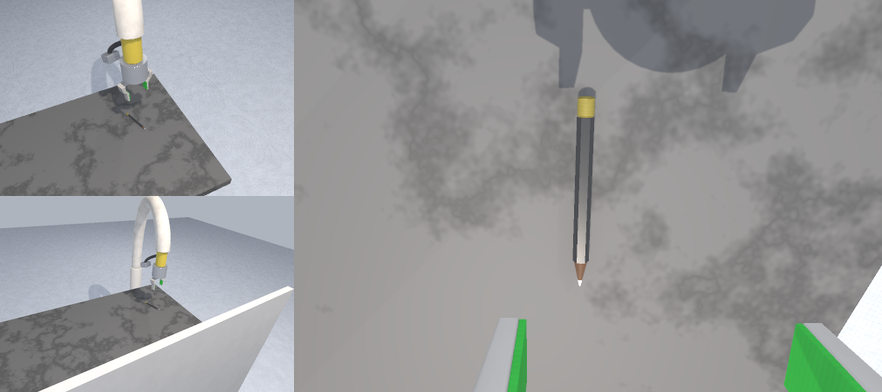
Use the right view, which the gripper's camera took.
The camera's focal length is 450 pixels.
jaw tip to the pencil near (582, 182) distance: 4.8 in
